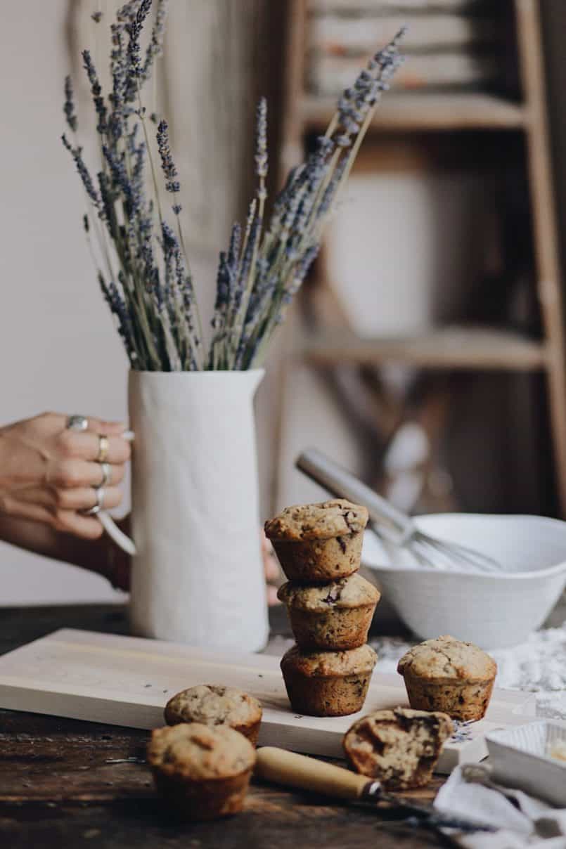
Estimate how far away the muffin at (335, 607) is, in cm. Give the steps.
Endpoints: (279, 596), (380, 596)
Real span ≈ 6.4 cm
Span in the image = 380 - 279 = 101 px
Focal length ≈ 1680 px
Depth = focal length × real span / span in the image = 1680 × 6.4 / 101 = 106.5 cm
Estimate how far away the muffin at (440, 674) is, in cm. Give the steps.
Endpoints: (397, 672), (496, 672)
Real span ≈ 6.2 cm
Span in the image = 496 - 397 = 99 px
Depth = focal length × real span / span in the image = 1680 × 6.2 / 99 = 105.2 cm
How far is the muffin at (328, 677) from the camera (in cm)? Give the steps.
Endpoints: (280, 665), (375, 665)
Real span ≈ 6.0 cm
Span in the image = 375 - 280 = 95 px
Depth = focal length × real span / span in the image = 1680 × 6.0 / 95 = 106.1 cm
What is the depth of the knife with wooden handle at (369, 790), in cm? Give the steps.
Endpoints: (256, 761), (485, 824)
Real span ≈ 13.7 cm
Span in the image = √((485 - 256)² + (824 - 761)²) = 238 px
Depth = focal length × real span / span in the image = 1680 × 13.7 / 238 = 96.7 cm
